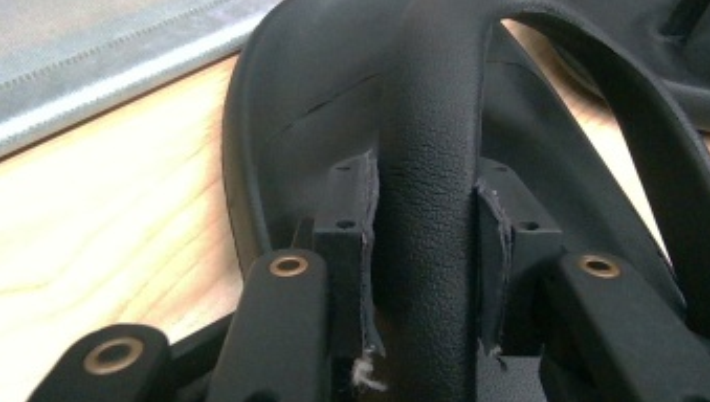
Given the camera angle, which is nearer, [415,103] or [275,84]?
[415,103]

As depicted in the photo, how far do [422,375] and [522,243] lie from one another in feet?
0.095

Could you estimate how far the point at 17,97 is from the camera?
6.27 inches

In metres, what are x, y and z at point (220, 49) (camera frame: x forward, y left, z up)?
(0.176, 0.052, 0.059)

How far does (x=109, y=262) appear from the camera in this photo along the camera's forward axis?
0.137 m

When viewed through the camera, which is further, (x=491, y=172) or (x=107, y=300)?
(x=107, y=300)

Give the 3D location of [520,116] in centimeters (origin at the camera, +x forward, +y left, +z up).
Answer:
(15.9, -5.9, 3.0)

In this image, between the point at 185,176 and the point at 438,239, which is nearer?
the point at 438,239

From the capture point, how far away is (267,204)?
0.420 ft

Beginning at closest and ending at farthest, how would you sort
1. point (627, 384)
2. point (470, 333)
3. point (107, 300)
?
point (627, 384), point (470, 333), point (107, 300)

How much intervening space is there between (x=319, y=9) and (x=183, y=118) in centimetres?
6.8

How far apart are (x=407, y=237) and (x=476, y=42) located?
4.6cm

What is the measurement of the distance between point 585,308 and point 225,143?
0.395 ft

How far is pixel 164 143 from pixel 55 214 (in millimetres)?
39

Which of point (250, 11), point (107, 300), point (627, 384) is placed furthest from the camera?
point (250, 11)

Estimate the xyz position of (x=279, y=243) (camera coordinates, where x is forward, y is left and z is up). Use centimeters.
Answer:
(11.7, 1.9, -1.1)

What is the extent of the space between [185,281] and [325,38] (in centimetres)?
10.2

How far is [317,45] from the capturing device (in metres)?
0.173

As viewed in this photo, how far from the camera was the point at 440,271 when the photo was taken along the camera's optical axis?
0.269 ft

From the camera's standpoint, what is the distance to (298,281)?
0.224 feet

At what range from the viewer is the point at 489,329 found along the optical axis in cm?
7.9

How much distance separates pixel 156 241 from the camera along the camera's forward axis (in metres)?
0.141

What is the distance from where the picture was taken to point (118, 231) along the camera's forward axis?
141mm
